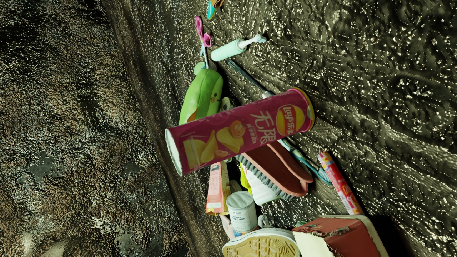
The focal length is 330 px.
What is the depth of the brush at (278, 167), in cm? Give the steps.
Edge pixels: (255, 148), (304, 195)
Physical span across the line of sight ≈ 11.7 cm
Span in pixels = √((304 − 255)² + (195 − 148)²) = 68 px
Depth = focal length × physical span / span in pixels = 330 × 11.7 / 68 = 56.8 cm
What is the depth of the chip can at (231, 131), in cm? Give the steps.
Edge pixels: (169, 153), (311, 102)
Physical span across the line of sight ≈ 22.0 cm
Span in pixels = √((311 − 169)² + (153 − 102)²) = 151 px
Depth = focal length × physical span / span in pixels = 330 × 22.0 / 151 = 48.1 cm
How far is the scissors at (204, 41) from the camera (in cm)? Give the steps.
Edge pixels: (199, 16), (207, 68)
Physical span across the line of sight ≈ 12.9 cm
Span in pixels = √((207 − 199)² + (68 − 16)²) = 53 px
Depth = focal length × physical span / span in pixels = 330 × 12.9 / 53 = 80.3 cm
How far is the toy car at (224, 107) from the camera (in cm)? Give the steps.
Edge pixels: (229, 98), (225, 162)
Physical span across the line of sight ≈ 14.9 cm
Span in pixels = √((229 − 225)² + (162 − 98)²) = 64 px
Depth = focal length × physical span / span in pixels = 330 × 14.9 / 64 = 76.8 cm
